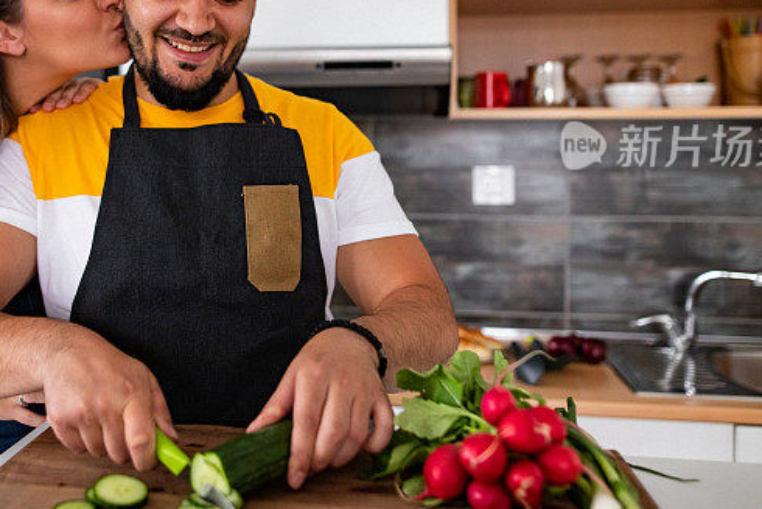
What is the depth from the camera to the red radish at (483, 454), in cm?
82.8
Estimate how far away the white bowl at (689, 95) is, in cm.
236.9
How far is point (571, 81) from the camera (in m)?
2.545
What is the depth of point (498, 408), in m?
0.875
